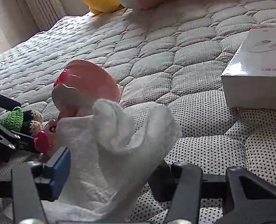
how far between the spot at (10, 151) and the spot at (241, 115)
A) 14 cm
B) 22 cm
B) 22 cm
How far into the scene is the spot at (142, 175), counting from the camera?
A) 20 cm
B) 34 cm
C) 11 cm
C) 11 cm
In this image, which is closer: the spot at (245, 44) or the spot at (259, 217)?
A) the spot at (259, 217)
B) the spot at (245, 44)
A) the spot at (259, 217)
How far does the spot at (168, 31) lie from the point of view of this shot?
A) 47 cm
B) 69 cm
A) 47 cm
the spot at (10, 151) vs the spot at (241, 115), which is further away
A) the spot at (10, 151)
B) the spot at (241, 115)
A) the spot at (10, 151)
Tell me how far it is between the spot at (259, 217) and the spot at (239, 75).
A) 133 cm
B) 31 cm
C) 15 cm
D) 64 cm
C) 15 cm
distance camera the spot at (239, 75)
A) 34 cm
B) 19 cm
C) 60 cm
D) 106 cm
B) 19 cm
